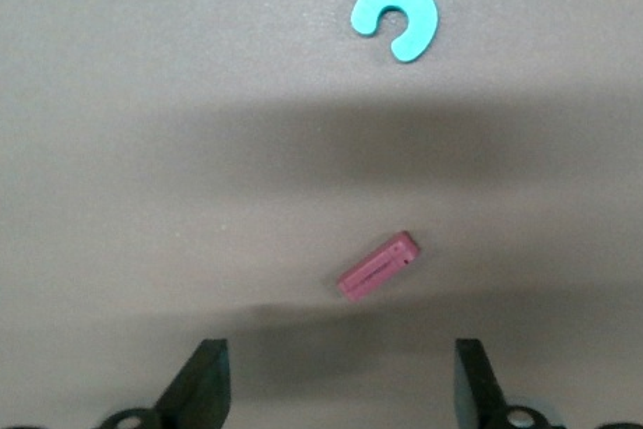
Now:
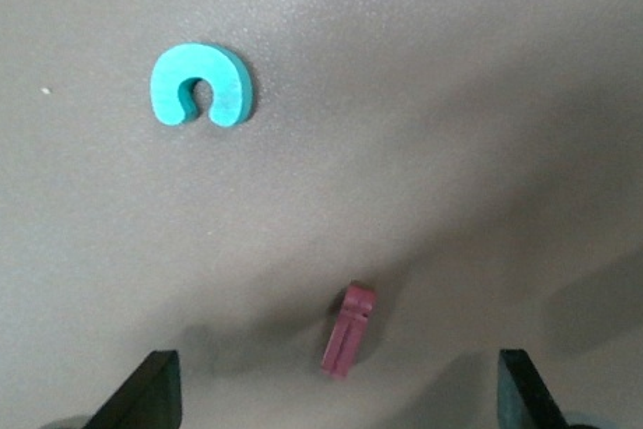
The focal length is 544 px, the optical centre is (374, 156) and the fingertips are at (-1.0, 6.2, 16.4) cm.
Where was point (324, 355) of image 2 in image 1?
[350, 276]
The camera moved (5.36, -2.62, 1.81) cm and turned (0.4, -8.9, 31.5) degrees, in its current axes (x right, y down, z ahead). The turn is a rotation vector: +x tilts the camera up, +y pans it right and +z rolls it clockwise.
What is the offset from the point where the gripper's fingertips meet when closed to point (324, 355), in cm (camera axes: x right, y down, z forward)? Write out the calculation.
Match in image 1: (350, 276)
Lens distortion: small
Without the rotation = (350, 276) rotated by (-0.4, 8.9, -31.5) degrees = (499, 253)
Shift in x = 499 - 324 = 175 px
Pixels from centre = 499 - 374 = 125 px
Depth = (focal length × move right - pixels from centre × move ahead) / shift = (544 × 5.36 - 125 × 1.81) / 175 = (2915.84 - 226.25) / 175 = 2689.59 / 175 = 15.4 cm
Right of the camera = (x - centre x) × depth / focal length = (324 - 374) × 15.4 / 544 = -1.4 cm
Down from the camera = (y - centre y) × depth / focal length = (355 - 156) × 15.4 / 544 = 5.6 cm
Offset = (right, down, depth) - fingertips = (-1.4, 5.6, 15.4) - (-1.0, 6.2, 16.4) = (-0.4, -0.6, -1.0) cm
Between the fingers? yes
